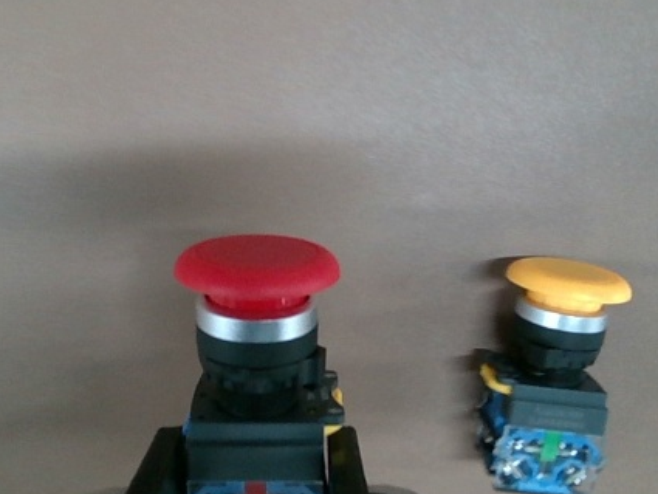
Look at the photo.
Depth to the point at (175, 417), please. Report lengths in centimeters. 23.0
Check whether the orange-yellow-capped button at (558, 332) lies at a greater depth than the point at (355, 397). No.
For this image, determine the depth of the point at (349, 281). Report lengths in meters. 0.223
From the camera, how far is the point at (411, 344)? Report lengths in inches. 9.0
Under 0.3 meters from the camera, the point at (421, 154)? Yes.
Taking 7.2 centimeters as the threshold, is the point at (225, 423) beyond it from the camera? Yes.
